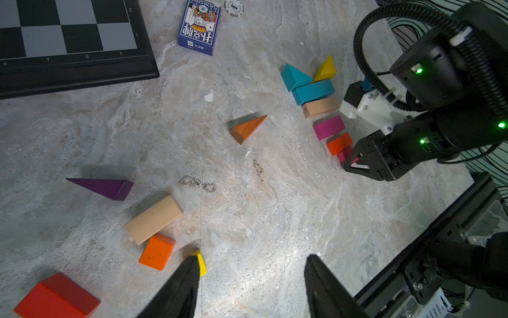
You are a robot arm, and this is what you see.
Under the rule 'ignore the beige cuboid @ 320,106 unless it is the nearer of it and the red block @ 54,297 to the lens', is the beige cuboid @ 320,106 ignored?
yes
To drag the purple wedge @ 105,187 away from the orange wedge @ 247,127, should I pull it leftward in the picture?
yes
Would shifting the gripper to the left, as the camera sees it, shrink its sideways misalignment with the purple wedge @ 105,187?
yes
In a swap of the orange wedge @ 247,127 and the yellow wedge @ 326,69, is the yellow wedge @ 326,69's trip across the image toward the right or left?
left
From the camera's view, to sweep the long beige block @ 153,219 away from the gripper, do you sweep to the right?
no
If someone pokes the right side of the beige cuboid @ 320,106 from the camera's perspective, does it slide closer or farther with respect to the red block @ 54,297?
closer
